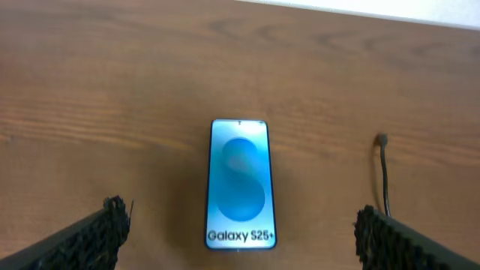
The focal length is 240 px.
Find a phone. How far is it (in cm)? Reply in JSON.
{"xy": [241, 228], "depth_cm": 25.3}
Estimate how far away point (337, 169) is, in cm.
31.3
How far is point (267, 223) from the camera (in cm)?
25.9
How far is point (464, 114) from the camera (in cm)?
39.5
